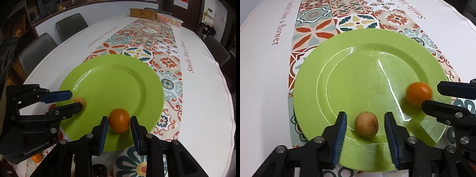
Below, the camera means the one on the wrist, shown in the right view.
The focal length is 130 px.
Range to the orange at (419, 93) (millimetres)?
148 millimetres

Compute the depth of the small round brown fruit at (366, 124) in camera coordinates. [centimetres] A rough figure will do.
13 centimetres

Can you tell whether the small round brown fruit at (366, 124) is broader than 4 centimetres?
no

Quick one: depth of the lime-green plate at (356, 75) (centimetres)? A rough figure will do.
19 centimetres

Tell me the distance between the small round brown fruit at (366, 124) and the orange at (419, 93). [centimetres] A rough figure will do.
7 centimetres

